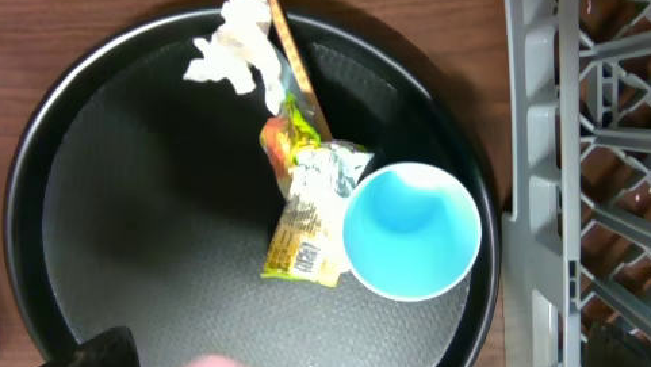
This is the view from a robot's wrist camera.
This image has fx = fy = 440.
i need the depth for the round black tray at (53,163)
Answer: around 34.1 cm
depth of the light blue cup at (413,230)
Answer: around 30.4 cm
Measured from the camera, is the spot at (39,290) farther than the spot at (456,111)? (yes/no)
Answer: yes
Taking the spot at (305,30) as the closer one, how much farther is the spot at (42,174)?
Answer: around 4.5 cm
